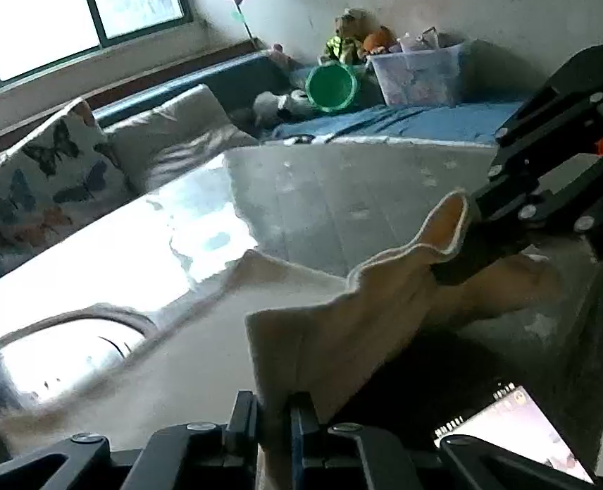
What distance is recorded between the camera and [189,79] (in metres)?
2.467

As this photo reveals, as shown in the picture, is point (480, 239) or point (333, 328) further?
point (480, 239)

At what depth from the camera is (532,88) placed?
6.749 feet

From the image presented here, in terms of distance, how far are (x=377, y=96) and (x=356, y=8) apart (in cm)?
51.1

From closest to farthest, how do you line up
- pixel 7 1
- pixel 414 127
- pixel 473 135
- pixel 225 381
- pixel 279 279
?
1. pixel 225 381
2. pixel 279 279
3. pixel 473 135
4. pixel 414 127
5. pixel 7 1

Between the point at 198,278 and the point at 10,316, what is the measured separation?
24.3cm

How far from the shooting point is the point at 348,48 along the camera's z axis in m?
2.479

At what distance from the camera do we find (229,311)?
41.7 cm

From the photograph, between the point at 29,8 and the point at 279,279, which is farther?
the point at 29,8

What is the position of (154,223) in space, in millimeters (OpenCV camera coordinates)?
(-198, -31, 691)

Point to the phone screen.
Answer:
[516, 432]

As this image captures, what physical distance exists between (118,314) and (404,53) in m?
1.935

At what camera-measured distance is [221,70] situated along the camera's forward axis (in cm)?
254.0

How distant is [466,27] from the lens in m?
2.128

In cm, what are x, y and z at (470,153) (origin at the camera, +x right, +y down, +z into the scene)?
(22.0, -12.1, 65.4)

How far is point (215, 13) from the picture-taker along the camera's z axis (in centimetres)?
311.5

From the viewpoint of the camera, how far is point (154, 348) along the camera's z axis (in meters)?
0.395

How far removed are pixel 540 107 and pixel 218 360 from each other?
26.6cm
